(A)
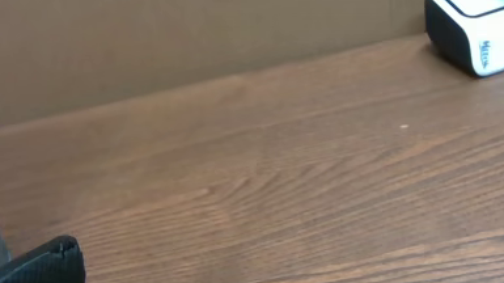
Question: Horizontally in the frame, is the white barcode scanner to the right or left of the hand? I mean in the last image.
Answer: Right.

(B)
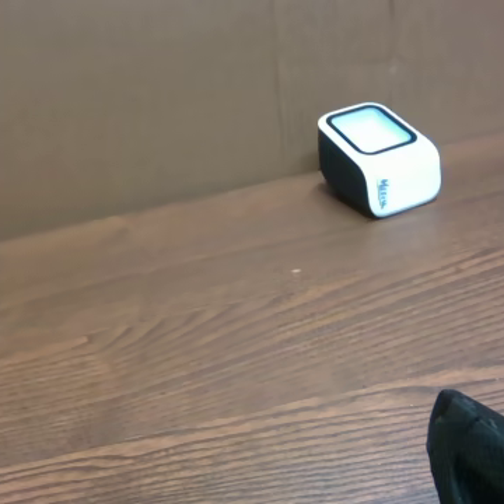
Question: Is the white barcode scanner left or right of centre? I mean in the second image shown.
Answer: Right.

